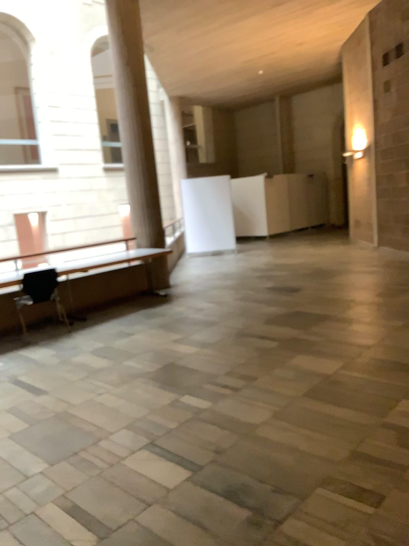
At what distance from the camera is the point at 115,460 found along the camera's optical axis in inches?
106

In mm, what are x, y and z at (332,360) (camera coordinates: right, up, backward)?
(1078, -755, -3904)

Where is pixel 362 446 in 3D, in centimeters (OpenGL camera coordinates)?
(89, -99, -261)

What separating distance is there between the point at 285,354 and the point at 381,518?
2141mm

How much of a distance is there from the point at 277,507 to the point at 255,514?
4.3 inches

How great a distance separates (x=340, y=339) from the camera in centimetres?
439

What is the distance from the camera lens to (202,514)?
85.4 inches

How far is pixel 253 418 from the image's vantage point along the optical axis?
3051mm

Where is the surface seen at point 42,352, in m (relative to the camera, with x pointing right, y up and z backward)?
(-1.72, -0.85, -4.85)

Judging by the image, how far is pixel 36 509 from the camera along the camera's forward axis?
2.32 metres

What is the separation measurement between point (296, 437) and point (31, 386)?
2.35 metres

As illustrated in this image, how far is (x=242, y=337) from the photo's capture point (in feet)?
15.5

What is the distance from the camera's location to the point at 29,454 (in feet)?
9.36

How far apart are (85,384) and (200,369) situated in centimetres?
98

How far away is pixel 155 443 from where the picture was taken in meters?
2.83

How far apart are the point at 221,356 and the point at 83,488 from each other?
201 cm

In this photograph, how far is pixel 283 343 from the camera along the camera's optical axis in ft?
14.5
